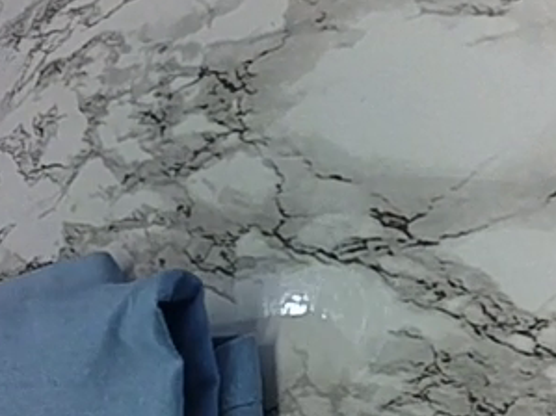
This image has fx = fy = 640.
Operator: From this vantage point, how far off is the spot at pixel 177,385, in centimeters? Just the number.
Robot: 16.4
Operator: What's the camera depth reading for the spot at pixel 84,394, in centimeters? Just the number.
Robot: 17.9
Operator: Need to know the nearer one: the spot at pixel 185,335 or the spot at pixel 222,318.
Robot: spot at pixel 185,335
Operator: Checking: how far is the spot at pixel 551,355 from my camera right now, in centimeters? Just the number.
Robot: 14.5
